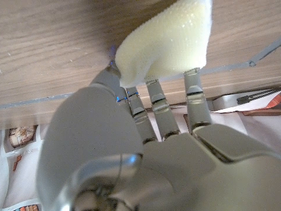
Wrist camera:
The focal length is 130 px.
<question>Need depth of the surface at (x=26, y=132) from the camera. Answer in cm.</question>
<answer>52 cm</answer>
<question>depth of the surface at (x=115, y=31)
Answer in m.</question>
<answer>0.11 m</answer>
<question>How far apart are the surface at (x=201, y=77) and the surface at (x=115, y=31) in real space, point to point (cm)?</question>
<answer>18 cm</answer>
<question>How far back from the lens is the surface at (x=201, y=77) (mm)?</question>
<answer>236 mm</answer>
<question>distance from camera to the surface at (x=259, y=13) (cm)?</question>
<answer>11 cm</answer>
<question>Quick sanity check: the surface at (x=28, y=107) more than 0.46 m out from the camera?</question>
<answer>no</answer>
